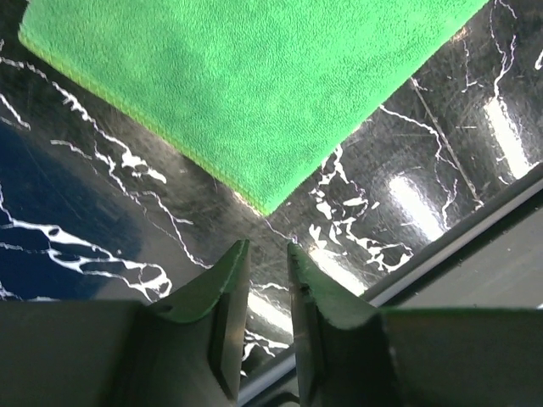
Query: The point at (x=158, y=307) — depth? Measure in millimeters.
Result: About 75 millimeters from the camera.
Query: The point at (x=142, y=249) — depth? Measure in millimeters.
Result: About 209 millimeters from the camera.
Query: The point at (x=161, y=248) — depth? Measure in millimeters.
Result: About 211 millimeters from the camera.
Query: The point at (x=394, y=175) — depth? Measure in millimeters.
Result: About 215 millimeters from the camera.
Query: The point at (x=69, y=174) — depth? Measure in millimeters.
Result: About 177 millimeters from the camera.
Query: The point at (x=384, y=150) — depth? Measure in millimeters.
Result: About 204 millimeters from the camera.
